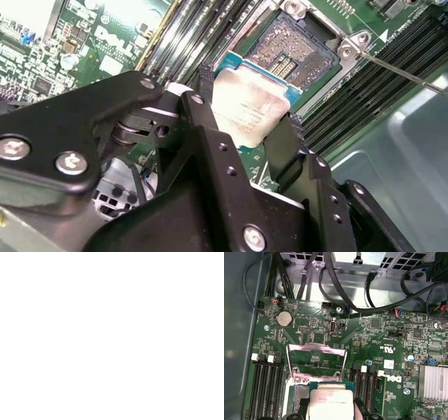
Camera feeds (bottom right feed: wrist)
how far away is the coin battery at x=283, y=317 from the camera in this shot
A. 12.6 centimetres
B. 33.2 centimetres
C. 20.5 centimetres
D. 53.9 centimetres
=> C
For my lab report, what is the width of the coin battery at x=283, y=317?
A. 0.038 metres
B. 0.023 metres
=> B
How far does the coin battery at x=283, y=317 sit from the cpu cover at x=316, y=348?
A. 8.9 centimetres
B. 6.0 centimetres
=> B
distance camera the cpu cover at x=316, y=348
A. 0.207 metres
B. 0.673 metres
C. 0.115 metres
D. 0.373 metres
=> A
